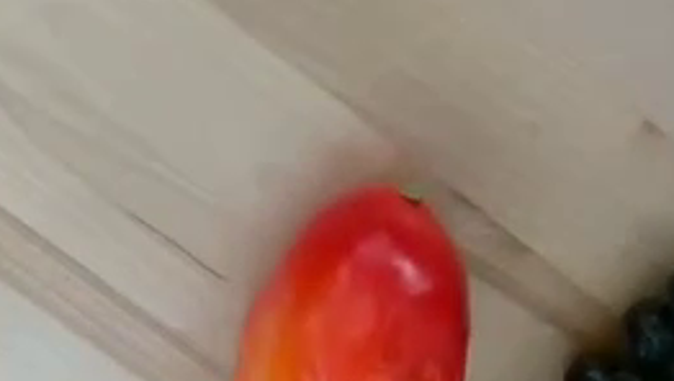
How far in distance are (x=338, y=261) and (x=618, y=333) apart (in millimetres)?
96

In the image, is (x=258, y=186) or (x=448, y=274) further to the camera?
(x=258, y=186)

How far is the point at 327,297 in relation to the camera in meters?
0.219

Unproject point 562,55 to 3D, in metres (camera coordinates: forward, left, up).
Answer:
(0.237, -0.056, 0.034)

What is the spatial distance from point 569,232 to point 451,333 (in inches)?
2.22

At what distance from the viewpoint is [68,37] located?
237 millimetres

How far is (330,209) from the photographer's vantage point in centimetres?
24.0

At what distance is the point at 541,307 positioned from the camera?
0.860 ft

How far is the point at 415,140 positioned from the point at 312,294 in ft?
0.180

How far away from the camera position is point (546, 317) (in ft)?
0.864

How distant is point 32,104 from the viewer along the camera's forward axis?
0.801 feet

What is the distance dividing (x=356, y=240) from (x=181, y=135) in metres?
0.064

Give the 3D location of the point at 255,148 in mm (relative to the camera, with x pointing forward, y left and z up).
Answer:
(247, 24, 12)

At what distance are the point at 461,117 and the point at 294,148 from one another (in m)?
0.046

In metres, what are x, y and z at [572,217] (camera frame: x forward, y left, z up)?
(0.252, -0.064, -0.008)

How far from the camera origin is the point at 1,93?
24.3cm

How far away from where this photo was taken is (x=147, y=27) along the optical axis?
236 millimetres

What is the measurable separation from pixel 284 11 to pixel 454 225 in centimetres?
7.8

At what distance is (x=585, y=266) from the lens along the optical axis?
0.257 meters
